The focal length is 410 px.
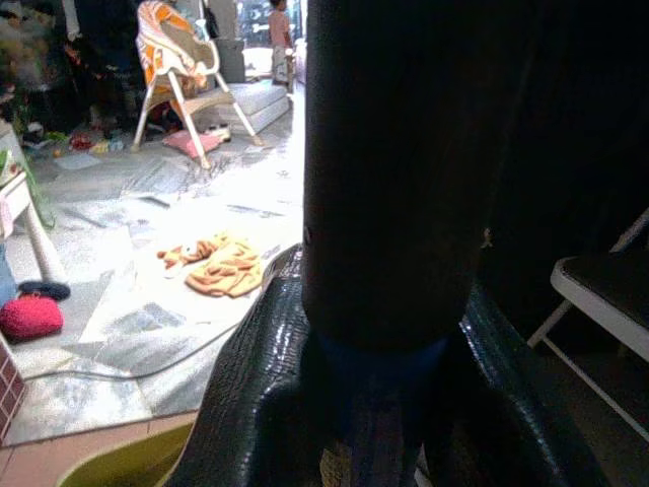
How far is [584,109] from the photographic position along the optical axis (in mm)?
815

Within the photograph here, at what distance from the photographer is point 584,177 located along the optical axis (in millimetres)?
876

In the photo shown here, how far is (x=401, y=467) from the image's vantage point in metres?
0.07

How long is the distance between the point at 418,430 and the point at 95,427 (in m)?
1.12

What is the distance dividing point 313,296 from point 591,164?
1002 millimetres

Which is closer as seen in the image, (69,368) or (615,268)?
(615,268)

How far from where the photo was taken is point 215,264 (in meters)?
1.43

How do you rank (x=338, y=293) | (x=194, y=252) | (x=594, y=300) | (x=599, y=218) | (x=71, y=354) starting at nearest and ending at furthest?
(x=338, y=293) < (x=594, y=300) < (x=599, y=218) < (x=71, y=354) < (x=194, y=252)

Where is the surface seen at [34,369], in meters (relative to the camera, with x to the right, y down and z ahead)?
(-0.771, 0.351, 1.097)

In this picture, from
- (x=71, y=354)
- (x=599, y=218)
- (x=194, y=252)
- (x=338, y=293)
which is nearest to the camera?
(x=338, y=293)

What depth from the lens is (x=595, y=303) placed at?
2.483 ft

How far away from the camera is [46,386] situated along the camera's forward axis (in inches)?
41.46

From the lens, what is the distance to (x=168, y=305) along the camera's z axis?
4.305 ft

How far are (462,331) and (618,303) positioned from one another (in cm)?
84.5

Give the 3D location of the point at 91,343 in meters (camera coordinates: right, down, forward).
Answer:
(-0.666, 0.302, 1.178)

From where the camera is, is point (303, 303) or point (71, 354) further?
point (71, 354)

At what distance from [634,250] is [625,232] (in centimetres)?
5.1

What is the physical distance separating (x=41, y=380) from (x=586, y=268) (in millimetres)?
1323

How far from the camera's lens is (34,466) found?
88.5cm

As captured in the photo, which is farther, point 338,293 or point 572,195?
point 572,195

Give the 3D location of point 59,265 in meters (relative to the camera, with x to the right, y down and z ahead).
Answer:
(-0.899, 0.092, 1.395)

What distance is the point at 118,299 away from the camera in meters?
1.34

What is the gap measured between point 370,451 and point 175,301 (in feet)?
4.47
